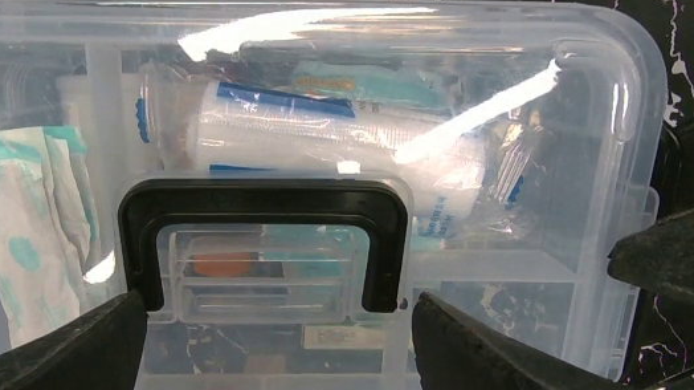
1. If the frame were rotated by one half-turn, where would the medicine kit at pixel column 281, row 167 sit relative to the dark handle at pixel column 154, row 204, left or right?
Left
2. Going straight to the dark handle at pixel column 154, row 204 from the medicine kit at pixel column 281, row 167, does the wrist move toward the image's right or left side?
Left
